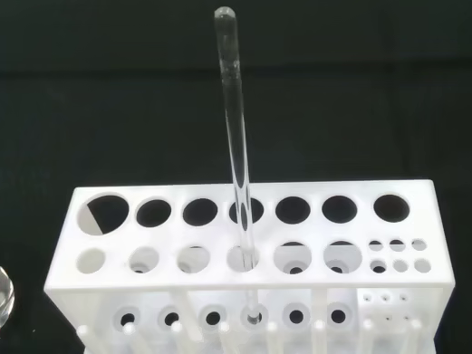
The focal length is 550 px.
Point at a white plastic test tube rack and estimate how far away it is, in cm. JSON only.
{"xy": [373, 232], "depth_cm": 32.5}
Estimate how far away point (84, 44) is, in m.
0.588
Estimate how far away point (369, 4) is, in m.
0.619
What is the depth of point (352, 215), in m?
0.346
